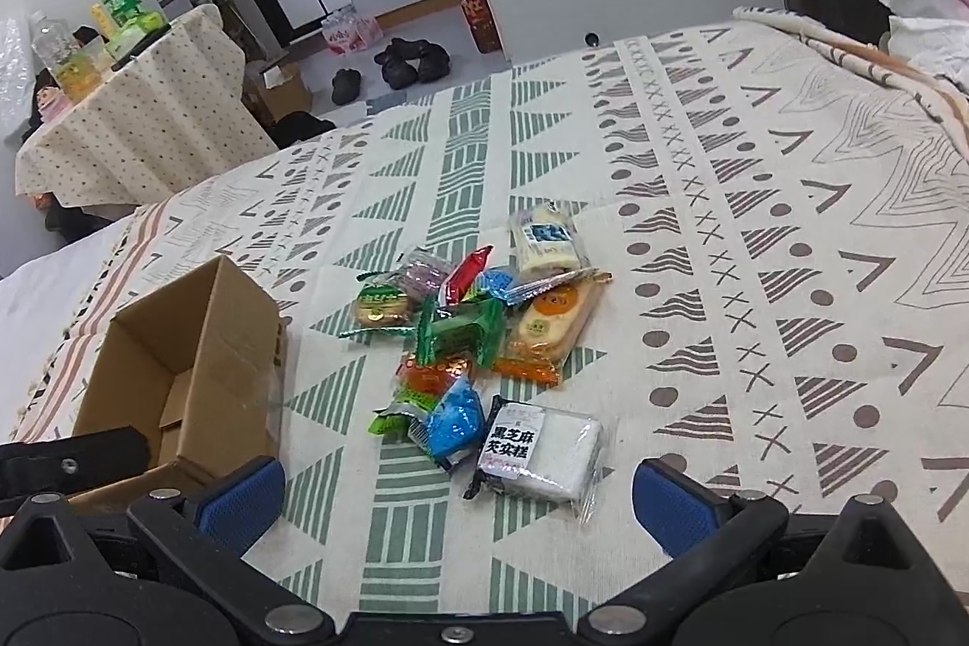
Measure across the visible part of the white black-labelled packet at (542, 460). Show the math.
Physical size ≈ 6.9 cm
Edge pixels: (481, 447), (602, 473)
Size in pixels = √((602 − 481)² + (473 − 447)²) = 124 px
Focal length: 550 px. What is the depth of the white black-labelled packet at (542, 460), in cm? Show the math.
Depth = focal length × physical size / size in pixels = 550 × 6.9 / 124 = 30.6 cm
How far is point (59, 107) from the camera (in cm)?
92.0
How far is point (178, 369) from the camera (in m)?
0.483
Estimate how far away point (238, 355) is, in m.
0.369
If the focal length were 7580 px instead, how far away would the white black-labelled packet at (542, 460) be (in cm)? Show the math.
Depth = focal length × physical size / size in pixels = 7580 × 6.9 / 124 = 421.8 cm
